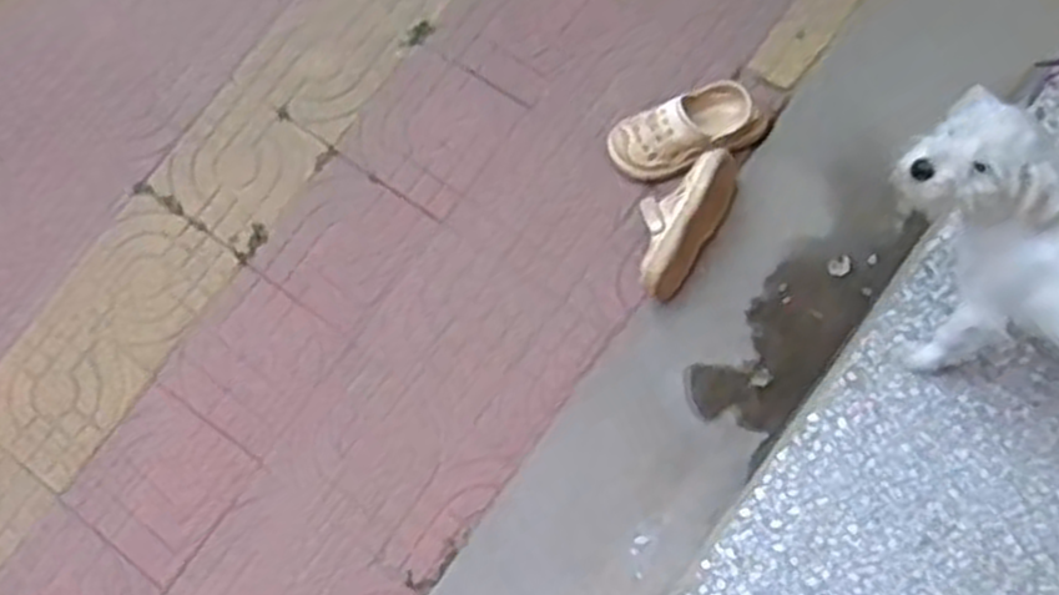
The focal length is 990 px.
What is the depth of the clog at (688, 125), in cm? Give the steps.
Endpoints: (610, 163), (761, 103)
Real size ≈ 26.0 cm
Size in pixels = √((761 - 610)² + (163 - 103)²) = 162 px
Distance = focal length · real size / size in pixels = 990 · 26.0 / 162 = 158.9 cm
